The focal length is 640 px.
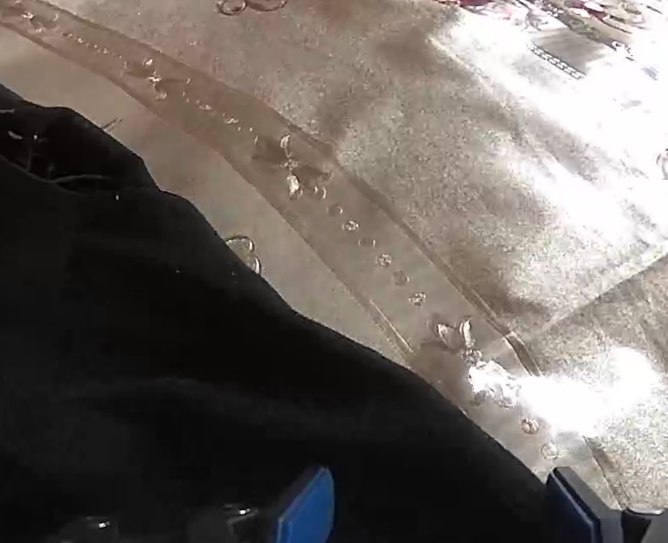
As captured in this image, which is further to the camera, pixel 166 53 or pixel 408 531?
pixel 166 53

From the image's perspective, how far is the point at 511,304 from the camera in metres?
0.220

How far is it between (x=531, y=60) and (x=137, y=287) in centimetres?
24.4

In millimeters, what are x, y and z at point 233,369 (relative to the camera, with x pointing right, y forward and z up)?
(-27, 168, -26)

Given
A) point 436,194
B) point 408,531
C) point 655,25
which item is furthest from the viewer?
point 655,25

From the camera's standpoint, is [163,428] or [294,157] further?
[294,157]

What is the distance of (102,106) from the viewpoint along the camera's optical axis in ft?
0.938

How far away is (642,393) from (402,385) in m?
0.095

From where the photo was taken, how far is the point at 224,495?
151 mm

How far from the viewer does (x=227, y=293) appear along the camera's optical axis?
0.179 meters

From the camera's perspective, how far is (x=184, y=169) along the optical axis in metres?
0.261

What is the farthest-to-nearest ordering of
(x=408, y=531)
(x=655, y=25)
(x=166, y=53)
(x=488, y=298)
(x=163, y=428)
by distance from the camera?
1. (x=655, y=25)
2. (x=166, y=53)
3. (x=488, y=298)
4. (x=163, y=428)
5. (x=408, y=531)

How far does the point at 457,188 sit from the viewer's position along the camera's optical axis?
0.255m

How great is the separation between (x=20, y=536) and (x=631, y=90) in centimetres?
34.1

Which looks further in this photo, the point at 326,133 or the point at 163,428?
the point at 326,133

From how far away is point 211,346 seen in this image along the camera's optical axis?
172mm

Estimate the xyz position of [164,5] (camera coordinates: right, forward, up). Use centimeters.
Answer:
(-10.2, 34.2, 15.4)

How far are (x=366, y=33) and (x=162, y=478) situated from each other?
25.7cm

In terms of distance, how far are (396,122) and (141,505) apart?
197mm

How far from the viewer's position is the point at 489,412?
194 millimetres

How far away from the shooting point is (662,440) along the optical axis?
0.188 meters

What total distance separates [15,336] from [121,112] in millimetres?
139

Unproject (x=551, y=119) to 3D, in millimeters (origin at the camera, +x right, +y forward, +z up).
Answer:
(102, 289, 75)
